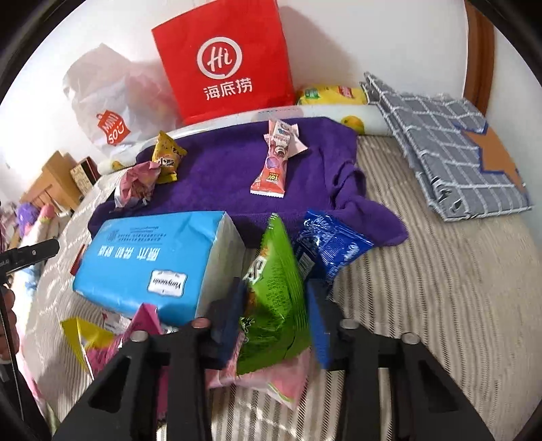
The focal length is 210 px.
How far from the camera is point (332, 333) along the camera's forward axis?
0.07 metres

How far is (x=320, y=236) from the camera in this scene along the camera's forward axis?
0.14 metres

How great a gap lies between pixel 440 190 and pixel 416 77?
367 millimetres

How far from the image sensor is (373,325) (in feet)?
0.42

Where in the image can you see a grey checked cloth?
[447,146]

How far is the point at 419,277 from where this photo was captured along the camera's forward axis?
0.14 m

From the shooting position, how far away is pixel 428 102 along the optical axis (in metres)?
0.25

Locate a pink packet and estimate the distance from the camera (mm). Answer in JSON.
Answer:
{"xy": [281, 380], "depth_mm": 101}

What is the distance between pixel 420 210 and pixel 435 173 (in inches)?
1.80

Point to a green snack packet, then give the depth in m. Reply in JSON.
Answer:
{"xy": [271, 305], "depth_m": 0.102}

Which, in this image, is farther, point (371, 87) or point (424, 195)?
point (371, 87)

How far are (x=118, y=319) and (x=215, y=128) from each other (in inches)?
11.93

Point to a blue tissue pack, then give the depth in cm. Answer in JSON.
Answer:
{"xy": [146, 265], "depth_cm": 11.8}

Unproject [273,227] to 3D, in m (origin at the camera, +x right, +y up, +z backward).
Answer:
(-0.001, 0.002, -0.121)

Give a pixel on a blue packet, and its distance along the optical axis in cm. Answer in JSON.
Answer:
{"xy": [329, 248], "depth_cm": 13.5}

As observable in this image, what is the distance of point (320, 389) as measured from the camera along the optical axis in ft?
0.35

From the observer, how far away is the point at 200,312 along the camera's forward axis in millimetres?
103

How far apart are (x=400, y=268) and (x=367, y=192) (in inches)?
3.85

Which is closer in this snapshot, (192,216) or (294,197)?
(192,216)

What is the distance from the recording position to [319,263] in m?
0.14

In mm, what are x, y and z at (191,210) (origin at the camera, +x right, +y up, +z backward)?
(-99, 24, -232)
